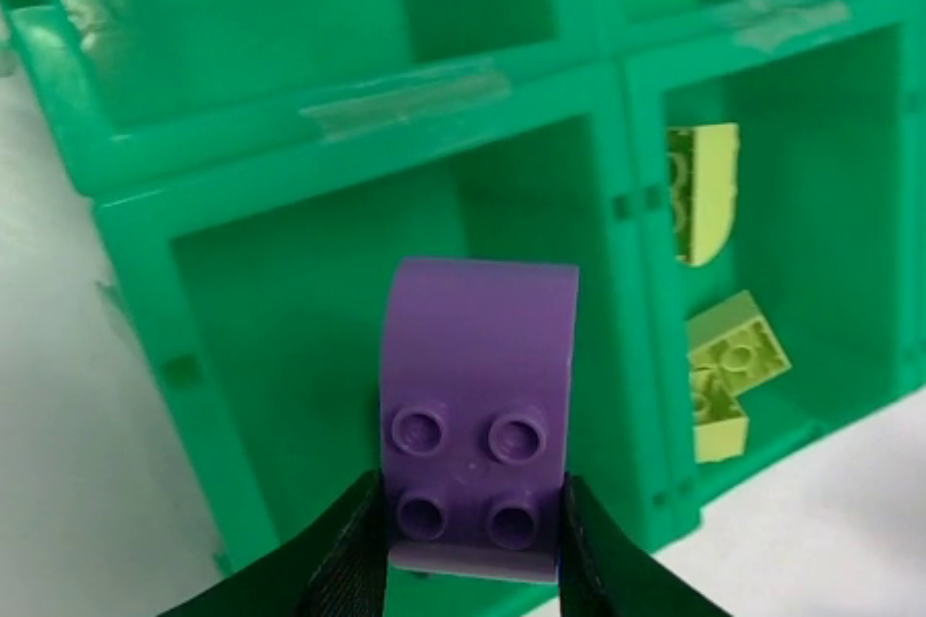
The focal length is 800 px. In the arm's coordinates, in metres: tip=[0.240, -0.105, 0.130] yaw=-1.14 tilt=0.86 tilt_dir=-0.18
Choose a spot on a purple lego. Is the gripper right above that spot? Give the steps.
Purple lego: at (479, 329)
Spot straight below the gripper: (474, 486)
Error right in the picture ≈ -0.004 m
Error up in the picture ≈ 0.032 m
Picture right, in the arm's axes = (cos(yaw), sin(yaw)) = (cos(-1.14), sin(-1.14)) = (0.418, -0.909)
Picture up, in the arm's axes = (-sin(yaw), cos(yaw)) = (0.909, 0.418)
Move = error right * picture right + error up * picture up = -0.004 * (0.418, -0.909) + 0.032 * (0.909, 0.418) = (0.027, 0.017) m
New position = tip + move = (0.240, -0.105) + (0.027, 0.017) = (0.267, -0.088) m
Distance to move = sqrt(0.027^2 + 0.017^2) = 0.032 m
Lined up (within 0.02 m)? 0.032 >= 0.02, so no
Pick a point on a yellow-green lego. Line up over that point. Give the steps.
Yellow-green lego: at (734, 340)
Spot straight below the gripper: (474, 486)
Error right in the picture ≈ 0.171 m
Error up in the picture ≈ 0.004 m
Picture right, in the arm's axes = (cos(yaw), sin(yaw)) = (cos(-1.14), sin(-1.14)) = (0.418, -0.909)
Picture up, in the arm's axes = (-sin(yaw), cos(yaw)) = (0.909, 0.418)
Move = error right * picture right + error up * picture up = 0.171 * (0.418, -0.909) + 0.004 * (0.909, 0.418) = (0.075, -0.154) m
New position = tip + move = (0.240, -0.105) + (0.075, -0.154) = (0.315, -0.259) m
Distance to move = sqrt(0.075^2 + (-0.154)^2) = 0.171 m
Lined up before the move (within 0.02 m)? 0.171 >= 0.02, so no
